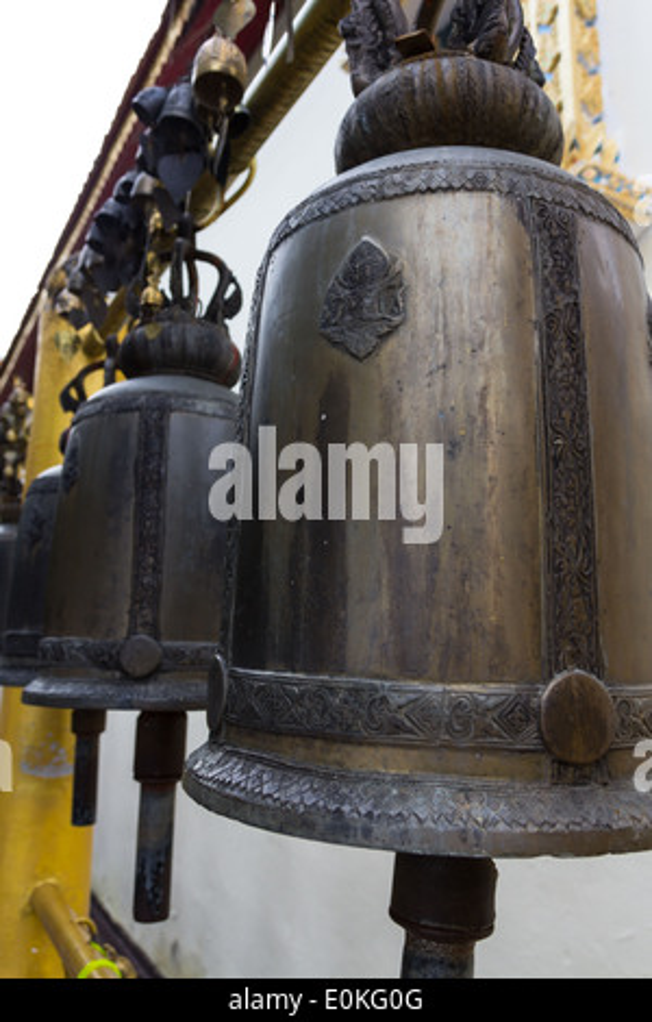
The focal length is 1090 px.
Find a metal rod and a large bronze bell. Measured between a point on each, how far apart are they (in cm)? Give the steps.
Metal rod: pixel (157, 809), depth ≈ 133.9 cm
Large bronze bell: pixel (142, 553), depth ≈ 130.4 cm
Offset in the image plane ≈ 31.6 cm
Depth offset = 133.9 - 130.4 = 3.5 cm
Straight-line distance = sqrt(offset in the image plane^2 + depth offset^2) = sqrt(31.6^2 + 3.5^2) = 31.8 cm
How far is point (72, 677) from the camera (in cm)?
126.5
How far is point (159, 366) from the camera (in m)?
1.461
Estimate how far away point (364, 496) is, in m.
0.894
